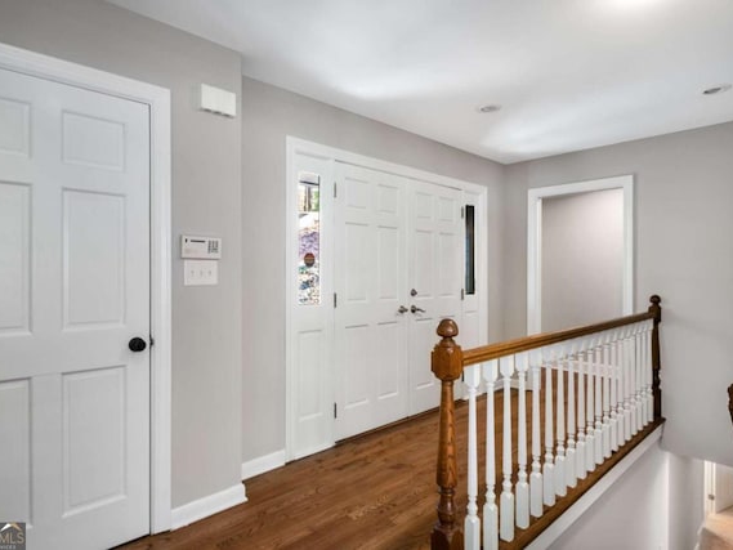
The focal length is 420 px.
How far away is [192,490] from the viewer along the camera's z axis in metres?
2.08

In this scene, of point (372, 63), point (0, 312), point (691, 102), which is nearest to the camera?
point (0, 312)

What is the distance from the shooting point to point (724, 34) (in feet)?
6.93

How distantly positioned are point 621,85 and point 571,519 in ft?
8.61

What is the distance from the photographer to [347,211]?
308 cm

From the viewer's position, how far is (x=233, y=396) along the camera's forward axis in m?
2.24

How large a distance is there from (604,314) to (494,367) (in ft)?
13.8

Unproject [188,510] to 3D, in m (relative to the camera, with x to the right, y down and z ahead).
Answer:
(-0.89, 1.18, 2.05)

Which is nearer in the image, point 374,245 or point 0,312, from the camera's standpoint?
point 0,312

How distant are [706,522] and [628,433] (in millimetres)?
4411

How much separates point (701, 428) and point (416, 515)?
2796 mm

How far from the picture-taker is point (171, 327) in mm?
2008

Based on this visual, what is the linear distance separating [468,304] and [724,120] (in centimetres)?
248

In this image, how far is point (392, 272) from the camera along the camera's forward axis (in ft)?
11.2

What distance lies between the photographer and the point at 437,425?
3451mm

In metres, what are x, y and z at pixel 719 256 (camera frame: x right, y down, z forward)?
(2.80, -0.14, 3.38)

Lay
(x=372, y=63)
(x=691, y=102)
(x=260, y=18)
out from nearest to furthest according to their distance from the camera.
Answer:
(x=260, y=18) → (x=372, y=63) → (x=691, y=102)

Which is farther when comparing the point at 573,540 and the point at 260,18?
the point at 573,540

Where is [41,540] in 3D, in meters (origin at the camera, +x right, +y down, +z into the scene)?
(-1.34, 1.09, 1.68)

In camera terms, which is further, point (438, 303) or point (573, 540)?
point (438, 303)

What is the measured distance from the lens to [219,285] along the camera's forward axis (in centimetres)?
219

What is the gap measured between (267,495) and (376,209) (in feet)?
6.90

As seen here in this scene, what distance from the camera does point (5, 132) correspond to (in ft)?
5.24
